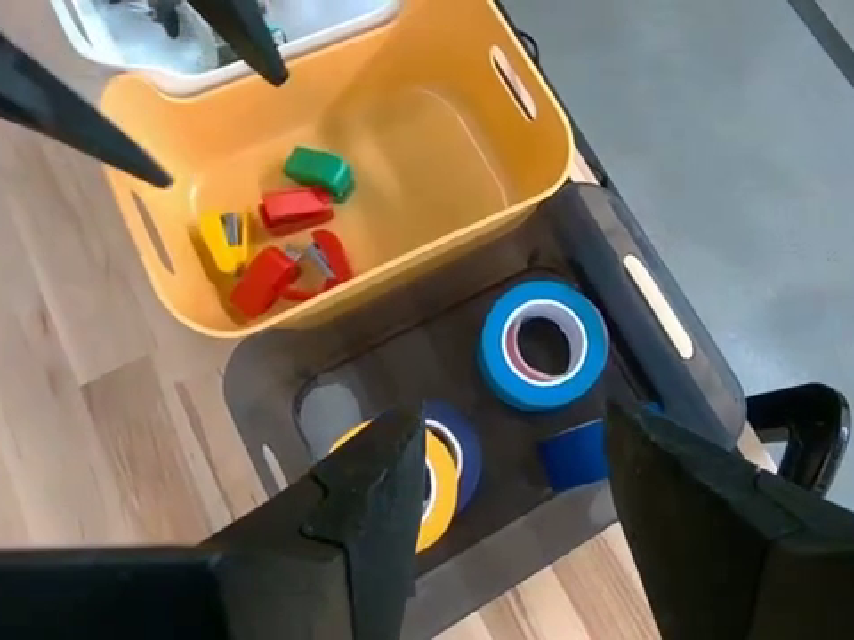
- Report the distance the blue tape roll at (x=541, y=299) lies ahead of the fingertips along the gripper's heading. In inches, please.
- 6.8 inches
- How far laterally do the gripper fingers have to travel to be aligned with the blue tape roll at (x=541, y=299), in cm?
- Right by 2.6 centimetres
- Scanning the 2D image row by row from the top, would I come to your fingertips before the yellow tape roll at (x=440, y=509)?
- Yes
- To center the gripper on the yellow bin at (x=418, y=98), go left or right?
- Left
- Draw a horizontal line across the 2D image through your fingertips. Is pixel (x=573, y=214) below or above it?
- Above
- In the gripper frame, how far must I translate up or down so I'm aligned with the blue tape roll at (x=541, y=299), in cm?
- Down by 3.5 centimetres
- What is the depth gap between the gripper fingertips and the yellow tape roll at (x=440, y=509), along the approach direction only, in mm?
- 111 millimetres
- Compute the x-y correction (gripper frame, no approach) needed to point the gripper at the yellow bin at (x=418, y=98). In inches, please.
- Left by 1.6 inches; up by 2.3 inches
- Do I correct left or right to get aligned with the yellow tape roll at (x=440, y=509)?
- Left
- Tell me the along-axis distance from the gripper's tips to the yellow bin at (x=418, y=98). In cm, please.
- 29.0 centimetres
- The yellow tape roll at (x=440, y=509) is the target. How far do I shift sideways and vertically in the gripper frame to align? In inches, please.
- Left by 0.9 inches; down by 4.4 inches
